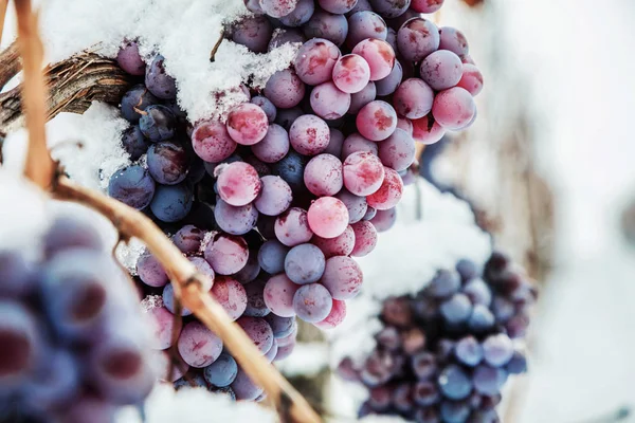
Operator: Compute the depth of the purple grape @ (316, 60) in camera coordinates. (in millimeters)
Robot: Approximately 259 millimeters.
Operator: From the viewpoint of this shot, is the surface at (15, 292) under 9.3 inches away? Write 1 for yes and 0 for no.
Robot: 1
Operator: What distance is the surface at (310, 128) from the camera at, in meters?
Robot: Approximately 0.257 meters.
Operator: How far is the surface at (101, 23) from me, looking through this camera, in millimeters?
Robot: Approximately 276 millimeters.
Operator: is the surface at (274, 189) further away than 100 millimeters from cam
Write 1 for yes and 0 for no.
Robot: 1
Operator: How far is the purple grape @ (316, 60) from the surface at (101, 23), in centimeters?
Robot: Approximately 7.5 centimeters.
